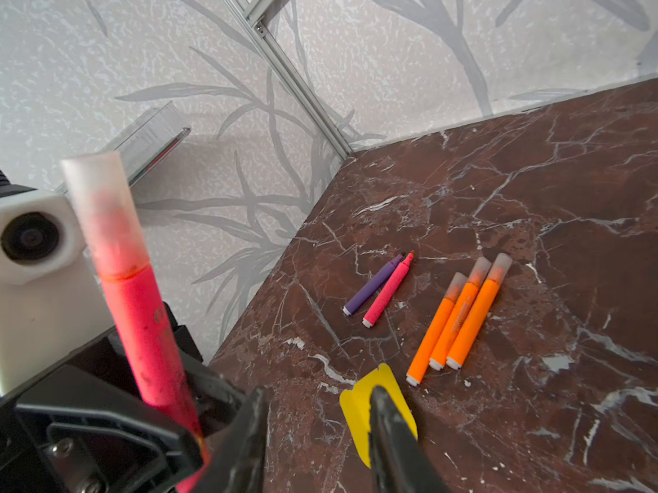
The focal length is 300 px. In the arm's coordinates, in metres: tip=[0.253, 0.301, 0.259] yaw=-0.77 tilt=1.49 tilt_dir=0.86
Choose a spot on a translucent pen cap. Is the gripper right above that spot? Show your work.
Translucent pen cap: at (95, 177)
Spot straight below the gripper: below the image
Offset right in the image ≈ -0.014 m
Offset up in the image ≈ 0.031 m
Image right, in the arm's axes = (cos(yaw), sin(yaw)) = (cos(-0.77), sin(-0.77)) = (0.718, -0.696)
Image up, in the arm's axes = (-sin(yaw), cos(yaw)) = (0.696, 0.718)
Move = offset right × image right + offset up × image up = -0.014 × (0.718, -0.696) + 0.031 × (0.696, 0.718) = (0.012, 0.032) m
New position = tip + move = (0.253, 0.301) + (0.012, 0.032) = (0.265, 0.333) m
Distance to move = √(0.012² + 0.032²) = 0.034 m
Lined up (within 0.02 m)? 0.034 ≥ 0.02, so no
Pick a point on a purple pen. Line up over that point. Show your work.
Purple pen: at (386, 271)
Spot straight below the gripper: below the image
Offset right in the image ≈ -0.039 m
Offset up in the image ≈ 0.292 m
Image right, in the arm's axes = (cos(yaw), sin(yaw)) = (cos(-0.77), sin(-0.77)) = (0.718, -0.696)
Image up, in the arm's axes = (-sin(yaw), cos(yaw)) = (0.696, 0.718)
Move = offset right × image right + offset up × image up = -0.039 × (0.718, -0.696) + 0.292 × (0.696, 0.718) = (0.175, 0.237) m
New position = tip + move = (0.253, 0.301) + (0.175, 0.237) = (0.428, 0.538) m
Distance to move = √(0.175² + 0.237²) = 0.295 m
Already lined up (within 0.02 m)? 0.295 ≥ 0.02, so no
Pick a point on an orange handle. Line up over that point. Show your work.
Orange handle: at (482, 305)
Spot straight below the gripper: below the image
Offset right in the image ≈ 0.051 m
Offset up in the image ≈ 0.176 m
Image right, in the arm's axes = (cos(yaw), sin(yaw)) = (cos(-0.77), sin(-0.77)) = (0.718, -0.696)
Image up, in the arm's axes = (-sin(yaw), cos(yaw)) = (0.696, 0.718)
Move = offset right × image right + offset up × image up = 0.051 × (0.718, -0.696) + 0.176 × (0.696, 0.718) = (0.159, 0.091) m
New position = tip + move = (0.253, 0.301) + (0.159, 0.091) = (0.412, 0.392) m
Distance to move = √(0.159² + 0.091²) = 0.183 m
Already lined up (within 0.02 m)? 0.183 ≥ 0.02, so no
